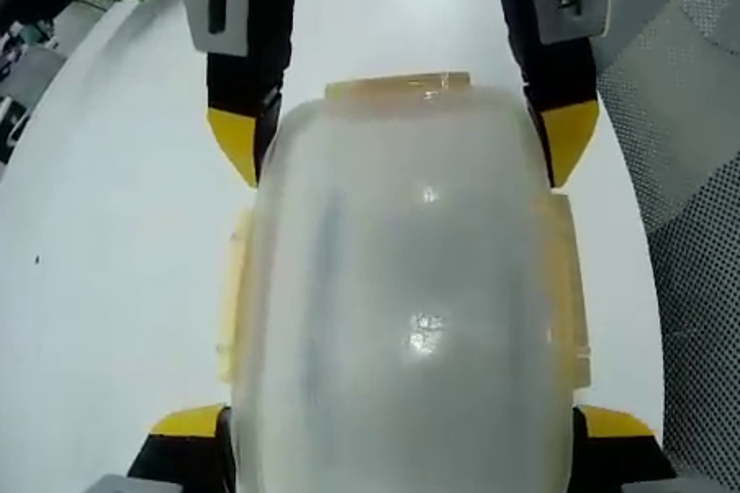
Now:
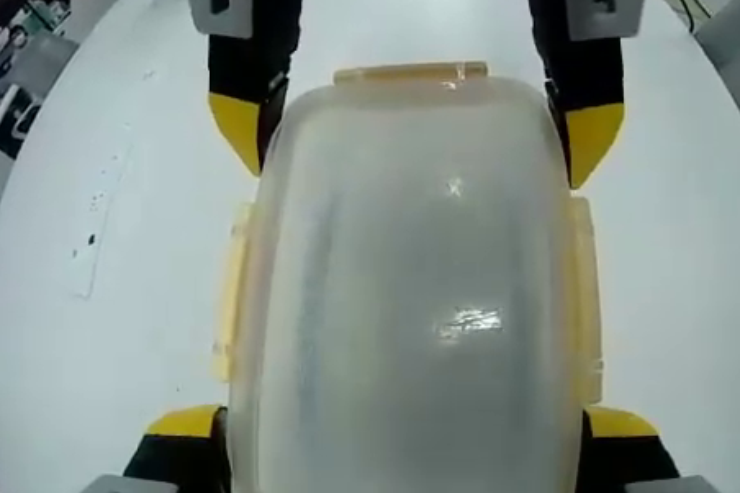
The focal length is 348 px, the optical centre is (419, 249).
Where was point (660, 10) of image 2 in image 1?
hidden
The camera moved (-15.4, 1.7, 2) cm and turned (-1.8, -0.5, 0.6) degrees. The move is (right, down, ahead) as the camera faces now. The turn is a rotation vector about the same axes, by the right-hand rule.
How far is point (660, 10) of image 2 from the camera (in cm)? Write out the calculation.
Same point in image 1: hidden, so can't triangulate
Estimated depth ≈ 23.5 cm
